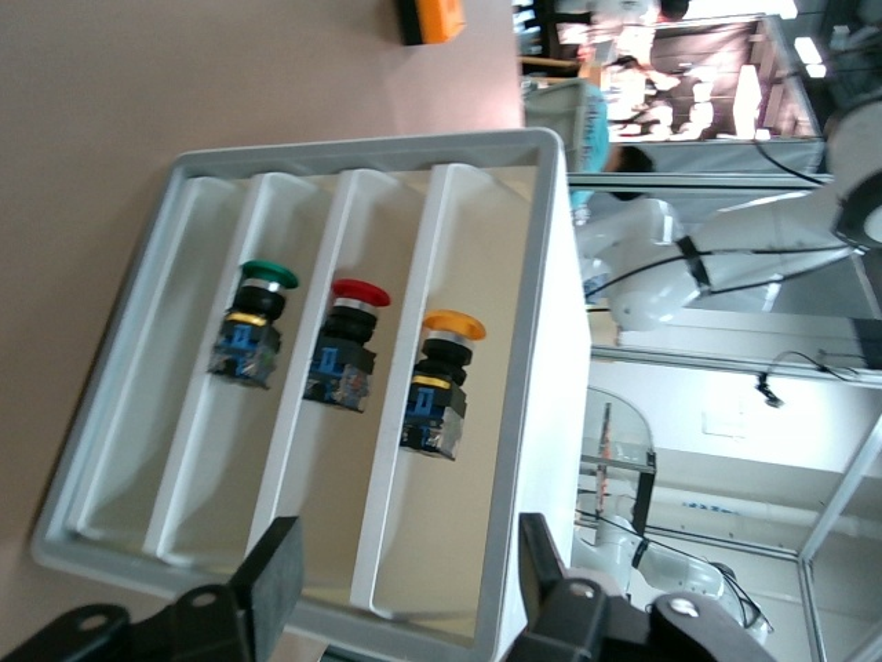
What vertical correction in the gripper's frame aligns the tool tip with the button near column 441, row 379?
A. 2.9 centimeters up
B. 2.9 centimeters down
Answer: A. 2.9 centimeters up
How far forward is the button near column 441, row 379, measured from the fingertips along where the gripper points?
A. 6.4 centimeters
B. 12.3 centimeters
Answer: B. 12.3 centimeters
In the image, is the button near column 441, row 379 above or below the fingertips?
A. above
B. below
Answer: A. above
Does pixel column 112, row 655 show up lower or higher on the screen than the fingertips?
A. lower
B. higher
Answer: A. lower
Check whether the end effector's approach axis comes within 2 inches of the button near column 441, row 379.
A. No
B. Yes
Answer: B. Yes
